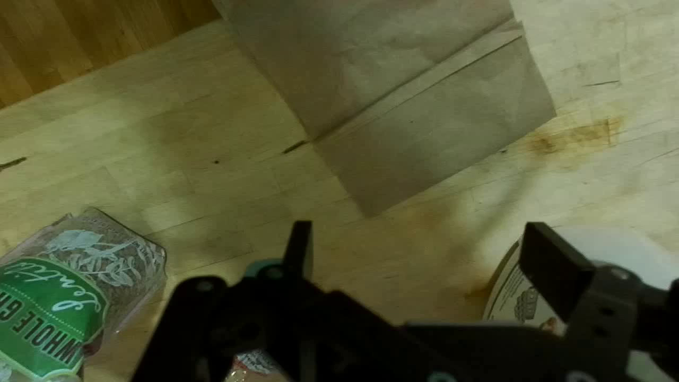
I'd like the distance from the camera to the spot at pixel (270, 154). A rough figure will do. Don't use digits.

Twelve inches

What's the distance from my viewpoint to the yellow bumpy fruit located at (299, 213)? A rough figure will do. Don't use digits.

Not in this picture

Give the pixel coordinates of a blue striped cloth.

Not in this picture

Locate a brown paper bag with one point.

(424, 106)

